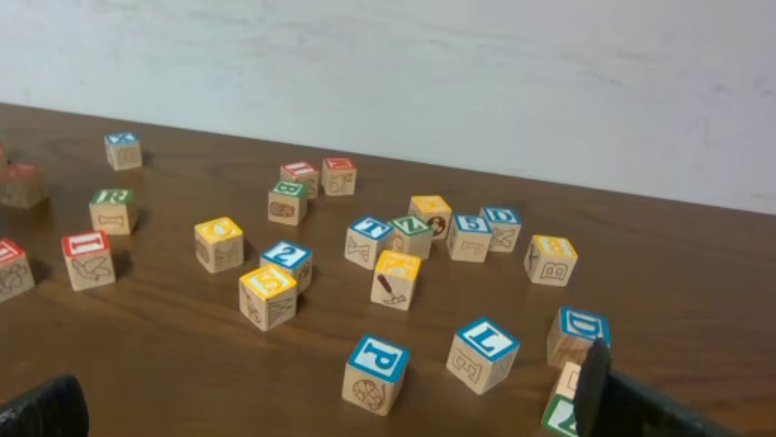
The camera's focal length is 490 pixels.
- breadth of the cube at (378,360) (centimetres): 3.2
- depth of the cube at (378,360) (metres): 0.287
